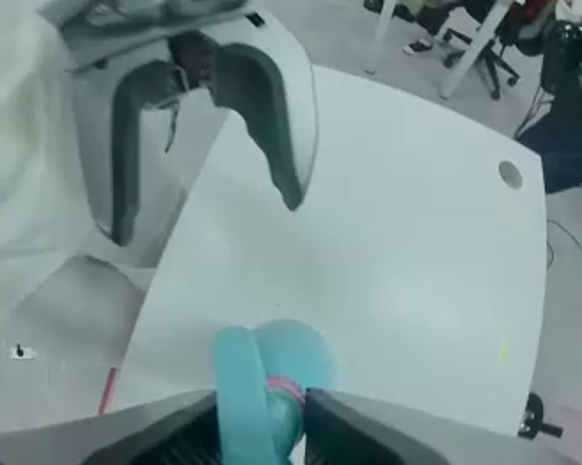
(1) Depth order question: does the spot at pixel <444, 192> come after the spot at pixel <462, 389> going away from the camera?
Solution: yes
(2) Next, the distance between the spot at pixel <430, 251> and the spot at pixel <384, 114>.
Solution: About 250 mm apart.
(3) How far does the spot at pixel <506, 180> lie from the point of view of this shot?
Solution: Looks like 430 mm.
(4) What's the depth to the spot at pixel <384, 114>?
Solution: Roughly 451 mm from the viewpoint.
